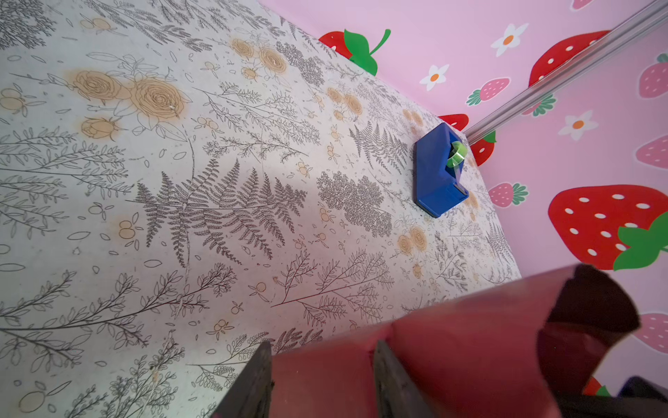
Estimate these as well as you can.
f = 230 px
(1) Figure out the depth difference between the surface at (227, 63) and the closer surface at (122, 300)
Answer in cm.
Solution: 12.4
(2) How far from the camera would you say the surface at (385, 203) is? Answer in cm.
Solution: 35.8
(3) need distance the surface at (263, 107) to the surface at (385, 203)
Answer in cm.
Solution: 21.1
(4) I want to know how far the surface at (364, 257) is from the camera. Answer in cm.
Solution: 29.4
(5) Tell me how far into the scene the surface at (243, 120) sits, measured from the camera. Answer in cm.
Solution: 26.4
